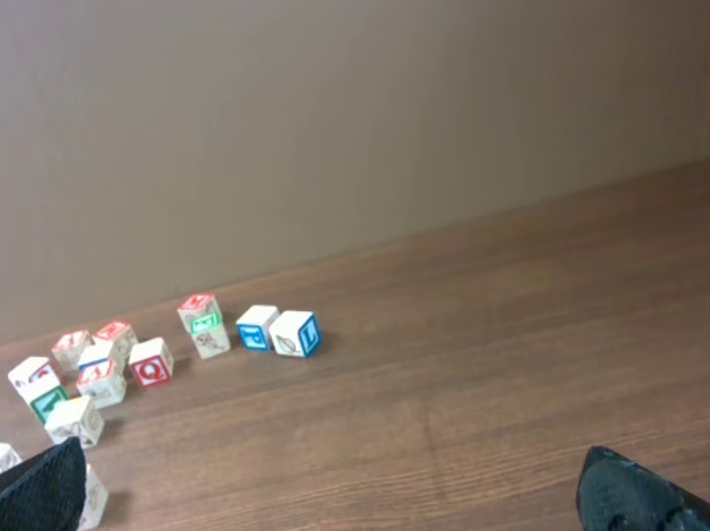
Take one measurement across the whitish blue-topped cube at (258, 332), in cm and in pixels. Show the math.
Real size: about 4.2 cm
Opposite edges: (258, 305), (258, 350)
Size in the image = 350 - 305 = 45 px
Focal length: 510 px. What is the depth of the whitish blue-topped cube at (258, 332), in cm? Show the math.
Distance from the camera = focal length * real size / size in the image = 510 * 4.2 / 45 = 47.6 cm
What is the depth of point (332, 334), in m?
0.478
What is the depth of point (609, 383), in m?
0.339
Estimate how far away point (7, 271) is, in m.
0.608
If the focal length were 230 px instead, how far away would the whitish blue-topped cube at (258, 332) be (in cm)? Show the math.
Distance from the camera = focal length * real size / size in the image = 230 * 4.2 / 45 = 21.5 cm
